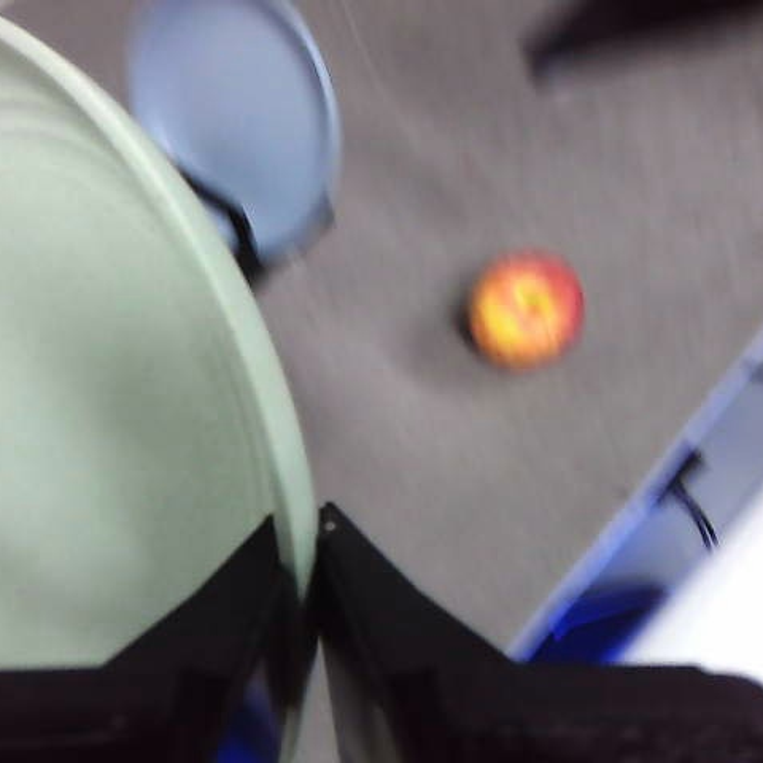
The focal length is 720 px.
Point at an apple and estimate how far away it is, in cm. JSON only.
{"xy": [525, 310], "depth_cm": 46.5}
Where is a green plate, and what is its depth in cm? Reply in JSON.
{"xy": [45, 401], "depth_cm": 18.5}
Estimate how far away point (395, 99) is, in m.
0.640
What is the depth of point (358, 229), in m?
0.588
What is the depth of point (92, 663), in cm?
18.7
